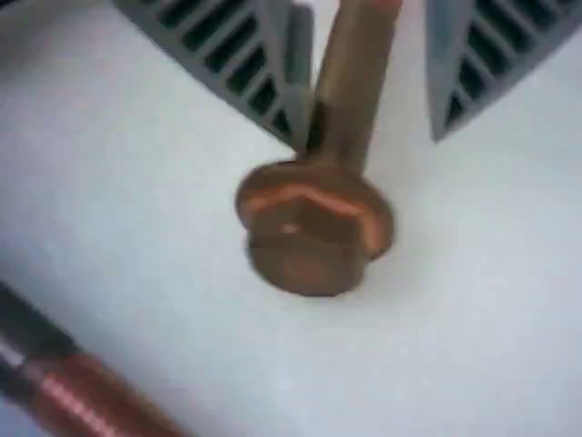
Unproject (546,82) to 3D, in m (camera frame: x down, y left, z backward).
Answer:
(-0.044, -0.082, -0.132)

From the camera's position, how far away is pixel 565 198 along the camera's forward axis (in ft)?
0.489

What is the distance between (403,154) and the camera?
139mm

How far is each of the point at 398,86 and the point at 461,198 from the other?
0.155 feet

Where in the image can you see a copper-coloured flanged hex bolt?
[314,228]

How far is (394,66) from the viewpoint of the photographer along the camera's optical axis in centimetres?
12.8

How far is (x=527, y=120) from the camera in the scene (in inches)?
5.38

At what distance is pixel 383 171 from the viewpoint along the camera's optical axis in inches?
5.59

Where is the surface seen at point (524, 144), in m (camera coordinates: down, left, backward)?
(-0.025, -0.079, -0.140)

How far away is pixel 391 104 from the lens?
13.3cm

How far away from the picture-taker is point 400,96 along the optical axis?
132mm

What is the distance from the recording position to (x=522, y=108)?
135 mm

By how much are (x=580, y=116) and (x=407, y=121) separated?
2.28 inches
